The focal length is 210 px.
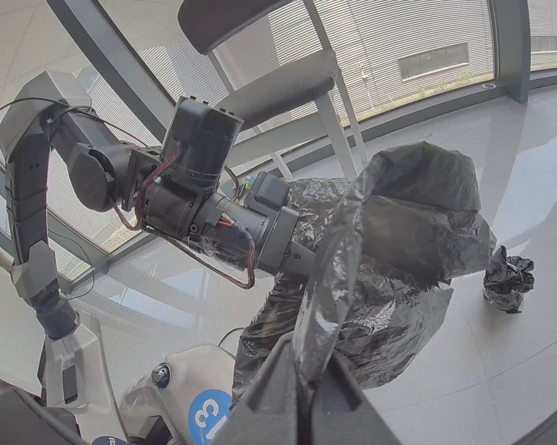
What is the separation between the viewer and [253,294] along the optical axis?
0.672 metres

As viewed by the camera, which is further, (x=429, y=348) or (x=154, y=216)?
(x=429, y=348)

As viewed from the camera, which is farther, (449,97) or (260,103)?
(449,97)

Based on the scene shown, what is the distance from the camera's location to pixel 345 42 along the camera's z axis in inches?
23.22

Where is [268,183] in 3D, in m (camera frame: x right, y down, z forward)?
(-0.010, -0.038, 0.202)

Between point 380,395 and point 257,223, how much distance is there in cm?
45.7

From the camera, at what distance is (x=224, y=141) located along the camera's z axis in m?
0.155

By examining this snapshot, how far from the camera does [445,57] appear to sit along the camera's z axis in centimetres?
54.6

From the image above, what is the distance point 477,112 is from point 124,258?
92.02 inches

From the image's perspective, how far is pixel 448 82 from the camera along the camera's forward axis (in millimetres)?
621

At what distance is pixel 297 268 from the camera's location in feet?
0.595

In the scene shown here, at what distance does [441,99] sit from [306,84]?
0.809 metres

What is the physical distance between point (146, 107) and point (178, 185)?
2.286 feet

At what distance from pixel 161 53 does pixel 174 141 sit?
0.813m

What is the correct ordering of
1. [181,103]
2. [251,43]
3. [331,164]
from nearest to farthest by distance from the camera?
[181,103]
[251,43]
[331,164]

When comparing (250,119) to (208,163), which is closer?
(208,163)

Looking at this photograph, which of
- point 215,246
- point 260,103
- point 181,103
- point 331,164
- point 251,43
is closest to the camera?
point 181,103

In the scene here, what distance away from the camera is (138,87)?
588 millimetres

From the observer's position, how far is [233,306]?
0.684 meters

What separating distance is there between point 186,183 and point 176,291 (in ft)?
2.954

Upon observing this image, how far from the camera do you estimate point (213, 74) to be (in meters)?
0.673

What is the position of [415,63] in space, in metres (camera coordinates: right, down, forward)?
(0.532, -0.649, 0.600)

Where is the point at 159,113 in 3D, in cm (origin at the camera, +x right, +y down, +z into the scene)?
(-44.4, -39.8, 66.1)
